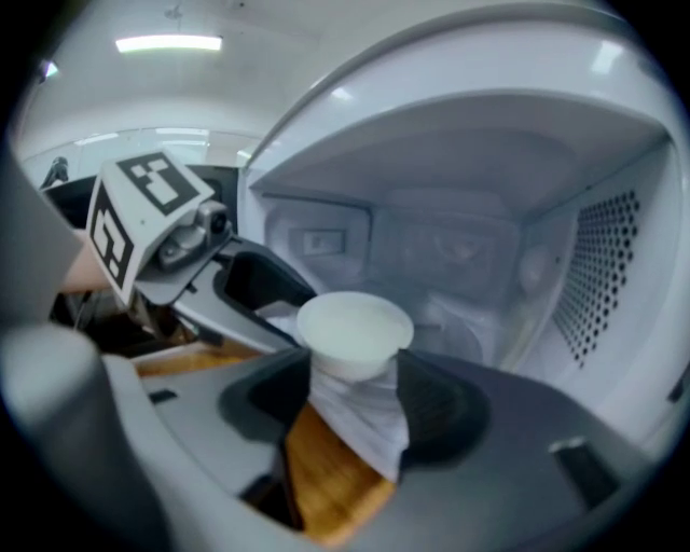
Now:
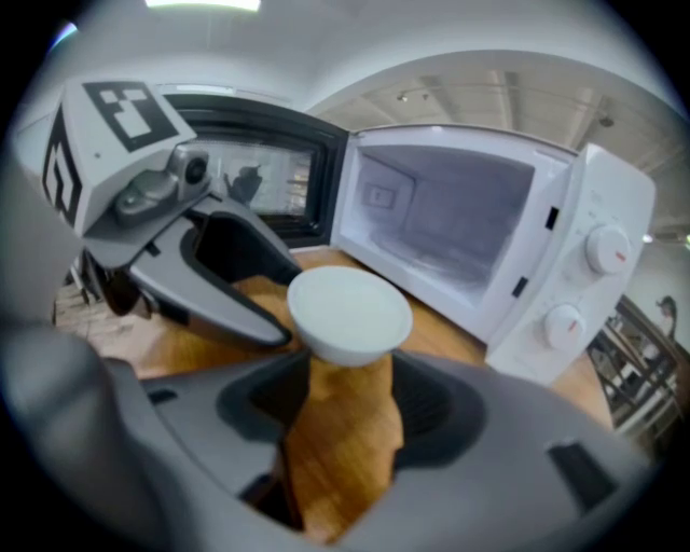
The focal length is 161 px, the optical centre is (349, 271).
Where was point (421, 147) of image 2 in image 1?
[300, 160]
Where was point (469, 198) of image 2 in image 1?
[446, 223]
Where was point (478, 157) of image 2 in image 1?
[430, 134]
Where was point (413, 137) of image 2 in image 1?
[287, 146]
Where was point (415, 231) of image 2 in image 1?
[381, 275]
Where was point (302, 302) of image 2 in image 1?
moved
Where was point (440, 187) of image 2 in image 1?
[404, 212]
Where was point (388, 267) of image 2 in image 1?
hidden
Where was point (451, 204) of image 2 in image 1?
[422, 234]
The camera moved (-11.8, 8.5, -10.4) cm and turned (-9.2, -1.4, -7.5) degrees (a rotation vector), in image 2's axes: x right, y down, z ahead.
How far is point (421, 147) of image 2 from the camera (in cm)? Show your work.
Same point in image 1: (300, 160)
Lens distortion: too large to triangulate
Estimated depth ≈ 18.1 cm
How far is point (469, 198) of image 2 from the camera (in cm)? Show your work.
Same point in image 1: (446, 223)
Lens distortion: too large to triangulate
Estimated depth ≈ 33.7 cm
